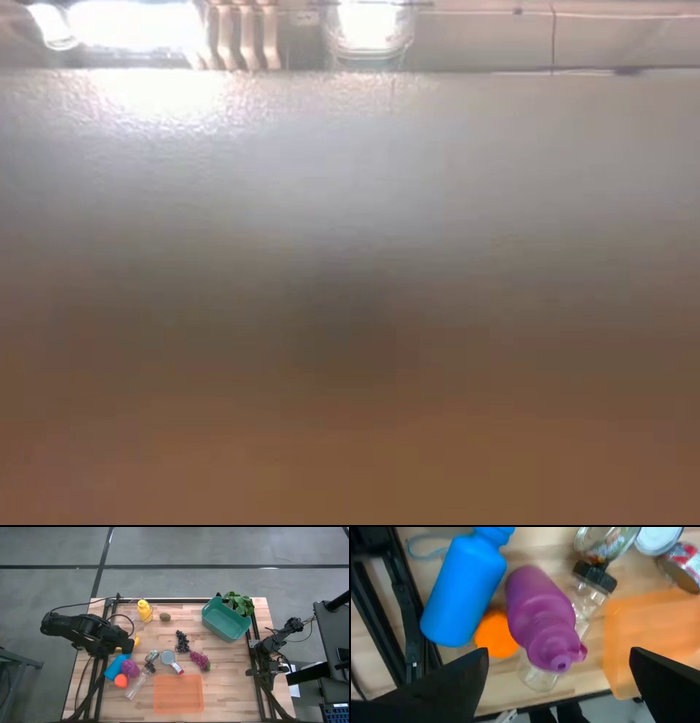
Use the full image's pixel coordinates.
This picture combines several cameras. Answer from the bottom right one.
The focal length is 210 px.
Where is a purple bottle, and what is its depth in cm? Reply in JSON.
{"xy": [543, 626], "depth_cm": 17.4}
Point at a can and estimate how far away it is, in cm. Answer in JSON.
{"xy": [688, 564], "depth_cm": 29.5}
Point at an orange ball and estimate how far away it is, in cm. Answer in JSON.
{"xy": [494, 634], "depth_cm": 30.2}
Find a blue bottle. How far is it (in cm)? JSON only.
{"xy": [462, 584], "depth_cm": 25.0}
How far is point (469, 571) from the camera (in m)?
0.246
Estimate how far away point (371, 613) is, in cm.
28.8
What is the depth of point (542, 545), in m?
0.311
